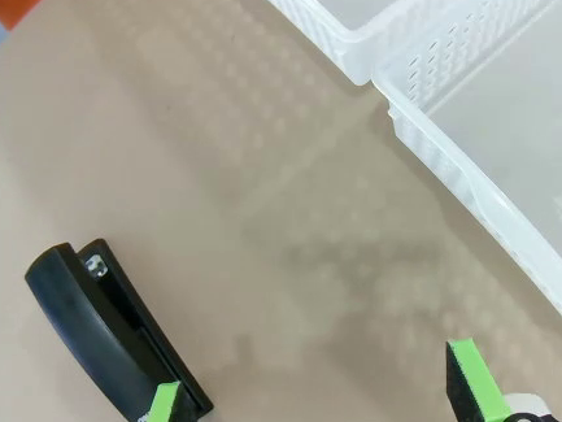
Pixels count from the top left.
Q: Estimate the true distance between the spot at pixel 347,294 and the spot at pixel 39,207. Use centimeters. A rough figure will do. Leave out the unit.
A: 21
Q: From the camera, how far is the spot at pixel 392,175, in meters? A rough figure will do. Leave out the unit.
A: 0.25
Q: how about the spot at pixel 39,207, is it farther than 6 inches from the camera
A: Yes
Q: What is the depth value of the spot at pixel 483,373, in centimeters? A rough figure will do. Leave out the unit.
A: 11
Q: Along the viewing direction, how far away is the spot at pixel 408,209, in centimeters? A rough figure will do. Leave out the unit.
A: 24
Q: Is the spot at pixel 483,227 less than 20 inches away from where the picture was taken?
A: Yes
